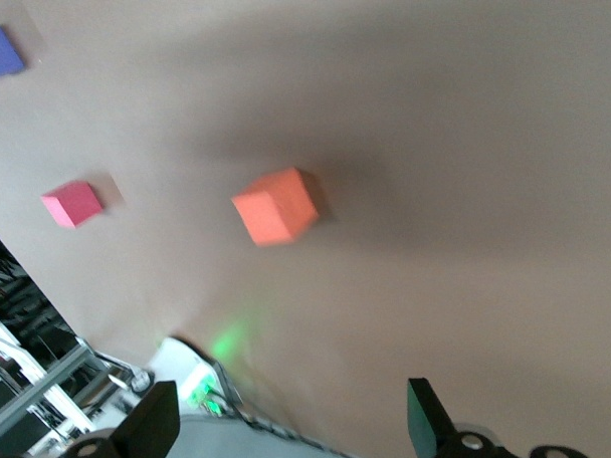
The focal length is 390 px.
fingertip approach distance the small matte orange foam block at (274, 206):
25 cm.
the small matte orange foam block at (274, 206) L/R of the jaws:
Left.
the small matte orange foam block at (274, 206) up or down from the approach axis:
Up.
